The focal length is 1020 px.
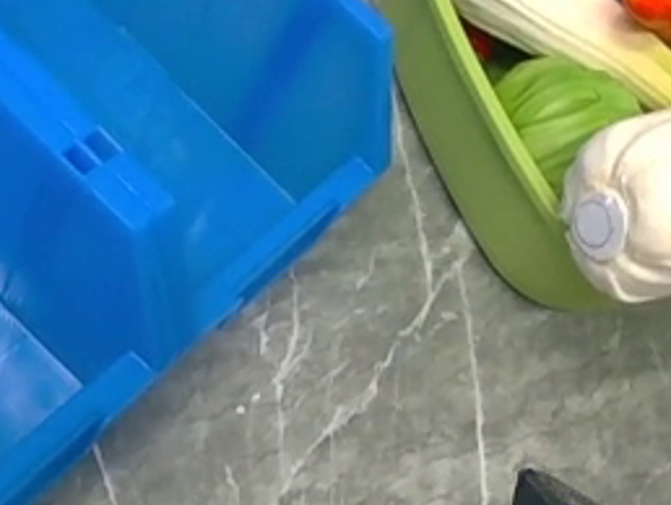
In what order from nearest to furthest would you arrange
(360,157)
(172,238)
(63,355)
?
(172,238) → (63,355) → (360,157)

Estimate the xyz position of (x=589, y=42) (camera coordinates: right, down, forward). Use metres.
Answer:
(0.126, -0.104, 0.538)

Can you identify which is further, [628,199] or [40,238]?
[628,199]

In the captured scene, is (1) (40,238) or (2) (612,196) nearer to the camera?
(1) (40,238)

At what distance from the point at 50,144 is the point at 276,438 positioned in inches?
6.92

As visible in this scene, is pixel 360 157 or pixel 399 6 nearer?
pixel 360 157

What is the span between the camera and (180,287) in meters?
0.37

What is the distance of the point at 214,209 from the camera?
495 mm

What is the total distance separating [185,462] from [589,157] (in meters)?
0.21

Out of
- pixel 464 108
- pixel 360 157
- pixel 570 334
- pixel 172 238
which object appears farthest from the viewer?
pixel 570 334

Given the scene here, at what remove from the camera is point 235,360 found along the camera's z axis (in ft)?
1.52

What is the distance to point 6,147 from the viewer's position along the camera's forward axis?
35.6 centimetres

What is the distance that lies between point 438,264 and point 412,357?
6.1 centimetres

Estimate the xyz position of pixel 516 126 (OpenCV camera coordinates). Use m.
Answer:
(0.085, -0.058, 0.500)

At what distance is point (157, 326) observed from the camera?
1.211 ft

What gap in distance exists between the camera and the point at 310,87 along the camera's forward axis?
0.47 meters

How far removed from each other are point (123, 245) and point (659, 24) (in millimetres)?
323

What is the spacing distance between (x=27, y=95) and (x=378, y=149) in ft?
0.57

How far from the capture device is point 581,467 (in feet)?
1.70

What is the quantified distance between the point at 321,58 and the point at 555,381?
210mm

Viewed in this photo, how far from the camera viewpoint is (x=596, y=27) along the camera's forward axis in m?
0.54

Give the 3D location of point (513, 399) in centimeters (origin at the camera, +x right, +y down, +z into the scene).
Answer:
(9.0, 7.5, 52.1)

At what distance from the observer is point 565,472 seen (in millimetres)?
512
